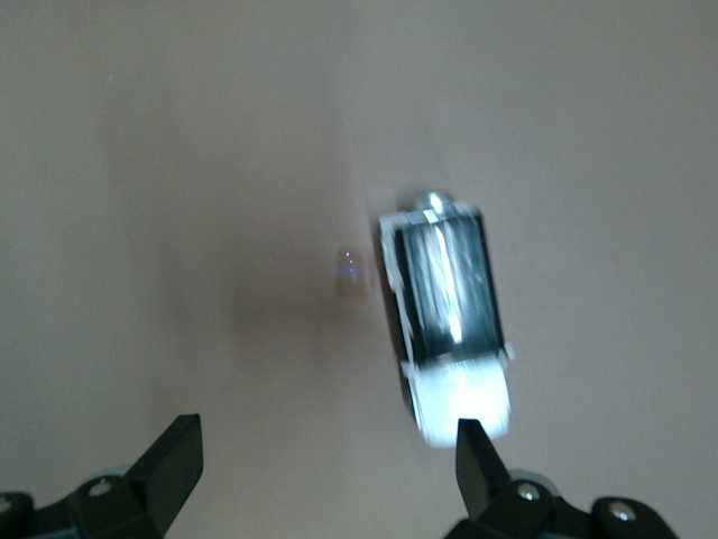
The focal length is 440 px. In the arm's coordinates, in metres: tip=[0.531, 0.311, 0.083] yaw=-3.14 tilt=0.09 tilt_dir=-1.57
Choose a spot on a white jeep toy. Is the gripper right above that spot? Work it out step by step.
White jeep toy: at (449, 326)
Spot straight below the gripper: (342, 369)
Gap right in the image ≈ 0.056 m
Gap up in the image ≈ 0.031 m
Image right, in the arm's axes = (cos(yaw), sin(yaw)) = (cos(-3.14), sin(-3.14)) = (-1.000, -0.002)
Image up, in the arm's axes = (-sin(yaw), cos(yaw)) = (0.002, -1.000)
Move = gap right × image right + gap up × image up = 0.056 × (-1.000, -0.002) + 0.031 × (0.002, -1.000) = (-0.056, -0.031) m
New position = tip + move = (0.531, 0.311) + (-0.056, -0.031) = (0.475, 0.280) m
Length of the move = √((-0.056)² + (-0.031)²) = 0.064 m
Lined up (within 0.02 m)? 0.064 ≥ 0.02, so no
